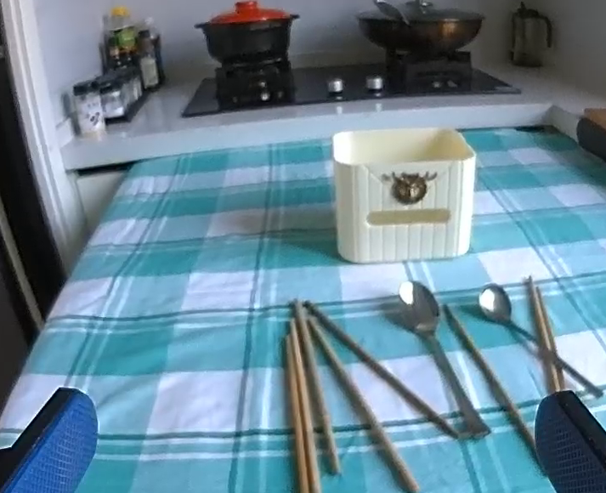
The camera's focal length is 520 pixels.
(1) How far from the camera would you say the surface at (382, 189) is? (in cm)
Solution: Roughly 57.2 cm from the viewpoint.
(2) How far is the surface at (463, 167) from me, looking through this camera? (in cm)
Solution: Roughly 55.8 cm from the viewpoint.
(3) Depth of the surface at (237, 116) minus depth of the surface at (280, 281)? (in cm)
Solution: 42.8 cm farther.
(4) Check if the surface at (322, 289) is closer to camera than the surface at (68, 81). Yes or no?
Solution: yes
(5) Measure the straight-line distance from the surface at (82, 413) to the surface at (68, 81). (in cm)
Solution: They're about 110.7 cm apart.
